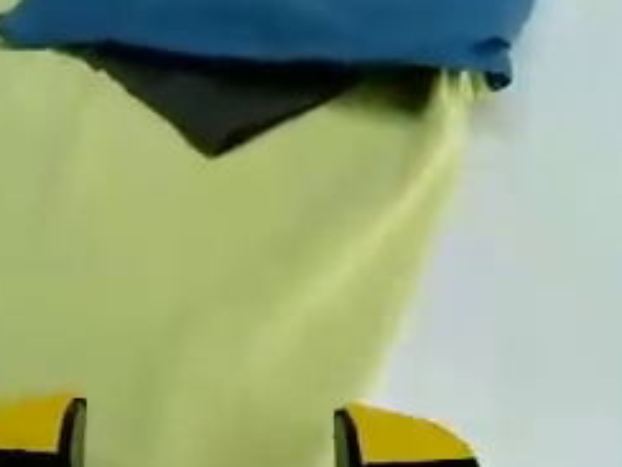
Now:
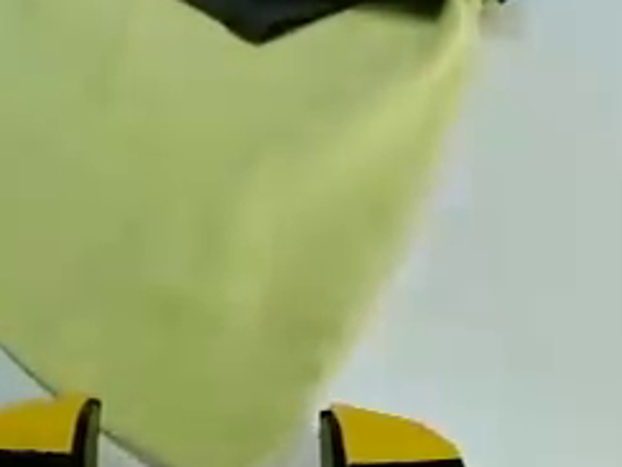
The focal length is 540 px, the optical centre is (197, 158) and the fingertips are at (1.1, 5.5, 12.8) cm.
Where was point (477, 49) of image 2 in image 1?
[467, 150]
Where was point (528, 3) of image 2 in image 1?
[527, 83]
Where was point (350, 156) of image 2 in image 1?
[313, 302]
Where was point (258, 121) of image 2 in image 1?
[207, 260]
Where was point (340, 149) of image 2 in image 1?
[302, 292]
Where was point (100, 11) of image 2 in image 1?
[50, 107]
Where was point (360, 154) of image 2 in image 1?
[325, 298]
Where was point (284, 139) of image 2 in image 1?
[238, 279]
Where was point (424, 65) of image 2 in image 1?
[404, 176]
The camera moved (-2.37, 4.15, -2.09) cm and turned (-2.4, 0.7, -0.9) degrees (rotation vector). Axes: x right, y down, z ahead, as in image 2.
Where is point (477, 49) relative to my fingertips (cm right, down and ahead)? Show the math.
Match in image 1: (467, 150)
Lens distortion: too large to triangulate
Estimated depth ≈ 21.8 cm
Right of the camera ≈ 12.7 cm
Down from the camera ≈ -4.9 cm
Offset = (right, down, depth) - fingertips = (12.7, -4.9, 21.8) - (1.1, 5.5, 12.8) = (11.6, -10.4, 9.0) cm
Would the fingertips close on that exact spot? no
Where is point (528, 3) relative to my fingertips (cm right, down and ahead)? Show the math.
Match in image 1: (527, 83)
Lens distortion: too large to triangulate
Estimated depth ≈ 24.0 cm
Right of the camera ≈ 17.6 cm
Down from the camera ≈ -8.3 cm
Offset = (right, down, depth) - fingertips = (17.6, -8.3, 24.0) - (1.1, 5.5, 12.8) = (16.5, -13.8, 11.2) cm
Would the fingertips close on that exact spot? no
